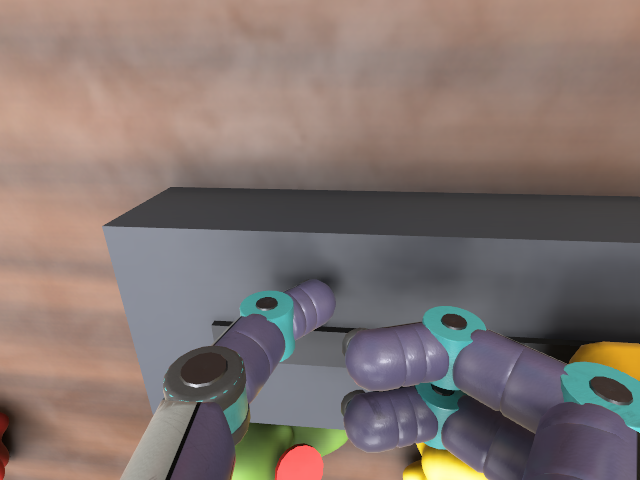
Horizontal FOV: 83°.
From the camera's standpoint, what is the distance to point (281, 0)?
0.134 m

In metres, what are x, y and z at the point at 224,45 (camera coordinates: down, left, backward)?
(-0.077, 0.038, -0.142)

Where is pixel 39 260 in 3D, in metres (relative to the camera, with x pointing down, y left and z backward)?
(0.011, 0.151, -0.193)

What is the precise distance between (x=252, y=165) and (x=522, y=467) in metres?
0.138

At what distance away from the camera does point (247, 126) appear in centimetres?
15.4

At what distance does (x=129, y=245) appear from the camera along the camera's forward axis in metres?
0.125

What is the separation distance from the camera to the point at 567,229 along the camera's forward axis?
118 mm

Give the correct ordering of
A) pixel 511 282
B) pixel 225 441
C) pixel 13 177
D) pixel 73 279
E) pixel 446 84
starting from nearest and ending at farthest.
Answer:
pixel 225 441, pixel 511 282, pixel 446 84, pixel 13 177, pixel 73 279

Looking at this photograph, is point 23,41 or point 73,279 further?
point 73,279

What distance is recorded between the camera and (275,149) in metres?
0.157

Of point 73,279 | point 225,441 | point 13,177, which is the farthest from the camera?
point 73,279

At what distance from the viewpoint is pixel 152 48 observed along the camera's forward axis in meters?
0.145

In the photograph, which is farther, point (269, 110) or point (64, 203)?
point (64, 203)

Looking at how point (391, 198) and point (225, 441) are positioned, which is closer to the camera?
point (225, 441)

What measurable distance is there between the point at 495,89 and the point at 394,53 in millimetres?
42

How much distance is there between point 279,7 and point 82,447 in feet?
1.002

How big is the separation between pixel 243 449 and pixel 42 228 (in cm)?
15.1

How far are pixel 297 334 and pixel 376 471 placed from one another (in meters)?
0.185

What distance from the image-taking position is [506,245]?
4.42 inches

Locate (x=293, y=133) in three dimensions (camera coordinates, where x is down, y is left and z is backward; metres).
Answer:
(-0.045, 0.011, -0.154)

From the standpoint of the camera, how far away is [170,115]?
0.510ft

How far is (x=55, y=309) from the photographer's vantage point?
206 millimetres

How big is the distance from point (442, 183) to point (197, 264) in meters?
0.106
